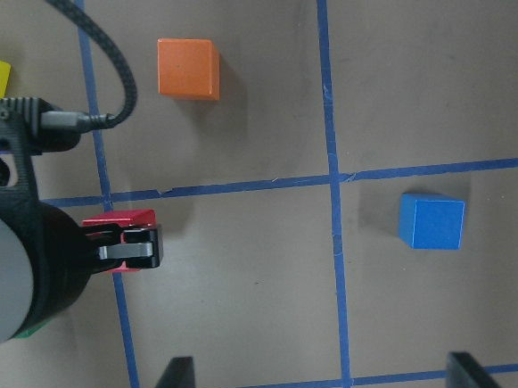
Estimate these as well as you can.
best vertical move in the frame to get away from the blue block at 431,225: down
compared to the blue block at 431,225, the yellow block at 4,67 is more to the left in this shot.
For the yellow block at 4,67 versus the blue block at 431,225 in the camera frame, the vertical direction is up.
